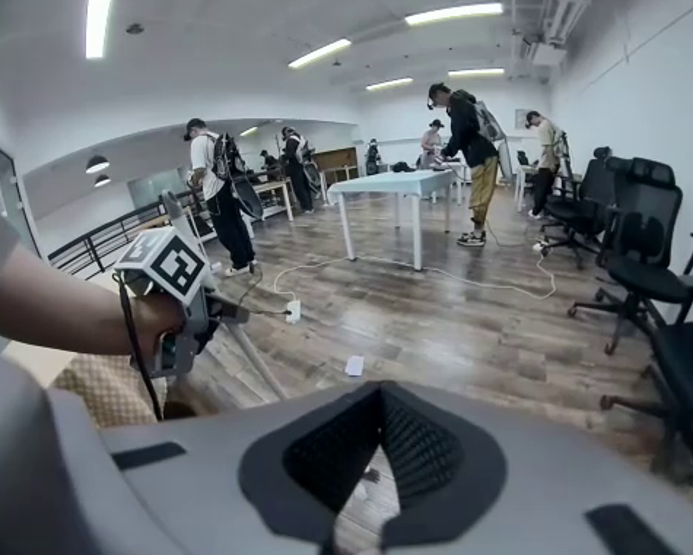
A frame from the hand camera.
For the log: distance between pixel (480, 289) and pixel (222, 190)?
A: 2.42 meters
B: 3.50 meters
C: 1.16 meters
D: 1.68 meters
A
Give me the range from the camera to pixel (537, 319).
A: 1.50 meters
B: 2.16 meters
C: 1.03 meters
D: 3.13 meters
C
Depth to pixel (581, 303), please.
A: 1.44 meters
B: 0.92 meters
B
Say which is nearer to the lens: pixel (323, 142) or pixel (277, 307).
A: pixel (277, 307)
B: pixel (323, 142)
A
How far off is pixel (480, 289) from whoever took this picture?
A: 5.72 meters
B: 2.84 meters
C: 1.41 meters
C
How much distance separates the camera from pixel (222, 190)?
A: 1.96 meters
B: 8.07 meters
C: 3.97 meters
A
